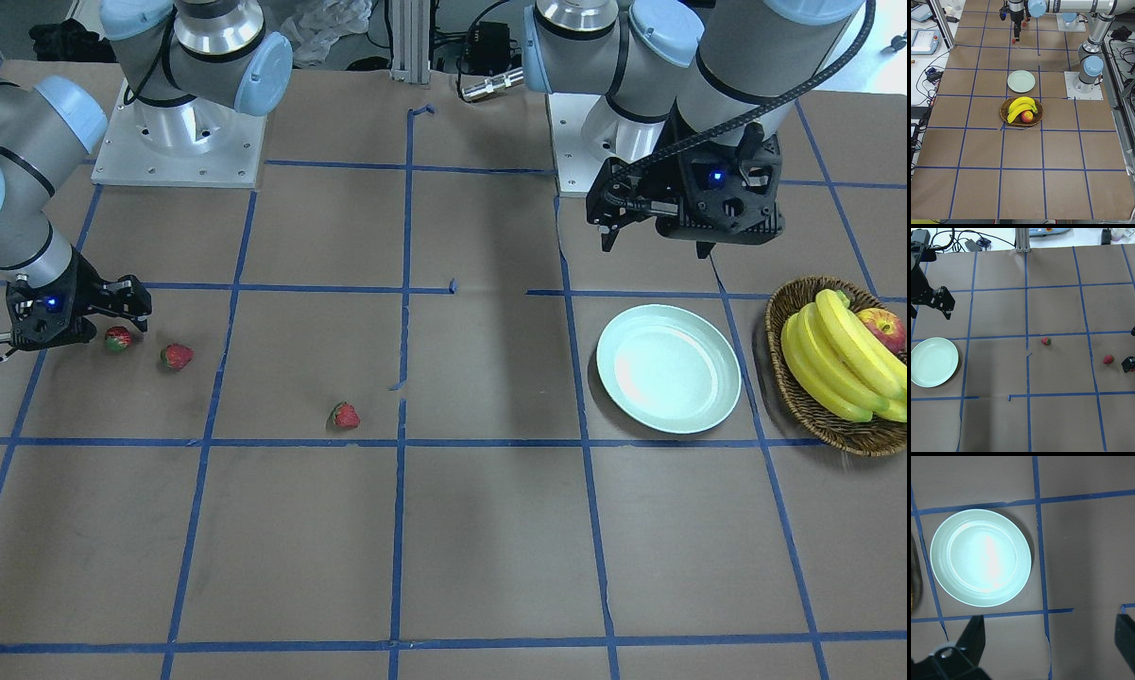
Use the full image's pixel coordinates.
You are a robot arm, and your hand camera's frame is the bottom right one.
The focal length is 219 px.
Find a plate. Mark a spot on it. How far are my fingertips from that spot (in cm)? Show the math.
Where the fingertips would meet: pixel (1049, 620), depth ≈ 15.9 cm
Plate: pixel (980, 556), depth ≈ 44.3 cm
Forward = object depth - fingertip depth = 44.3 - 15.9 = 28.4 cm
Right of the fingertips ≈ -12.0 cm
Down from the fingertips ≈ -6.0 cm
Distance = sqrt(forward^2 + right^2 + down^2) = sqrt(28.4^2 + (-12.0)^2 + (-6.0)^2) = 31.4 cm
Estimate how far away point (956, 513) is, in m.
0.403
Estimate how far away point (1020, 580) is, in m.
0.446
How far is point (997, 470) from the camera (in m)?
0.397
